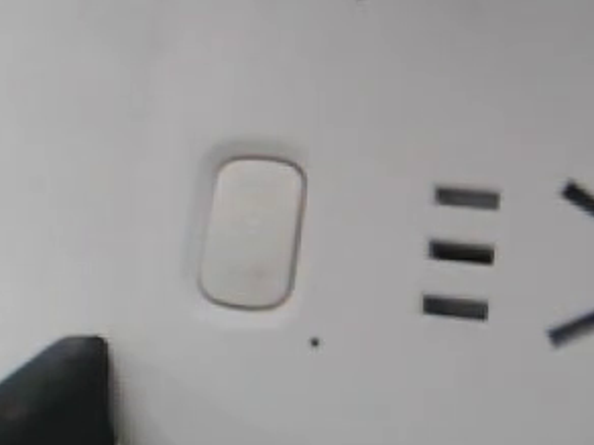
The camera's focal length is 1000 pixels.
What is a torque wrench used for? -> It is used to tighten a bolt or nut to a specific torque.
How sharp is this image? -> It is blurry, with soft edges throughout.
What is the direct line distance between pixel <236, 159> and the point seen at <448, 409> in cm? -> 3.7
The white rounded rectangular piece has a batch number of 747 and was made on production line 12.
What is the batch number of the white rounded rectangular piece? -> Batch number 747
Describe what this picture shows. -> A blurry view of a pale surface with a white rounded rectangular shape, a small dark dot and several short dark bars, with a dark object at the lower left edge.
Compute the depth of the point seen at <448, 409> in camera coordinates. (in cm) -> 10.6
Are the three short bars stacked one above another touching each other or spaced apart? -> They are spaced apart, with gaps between them.
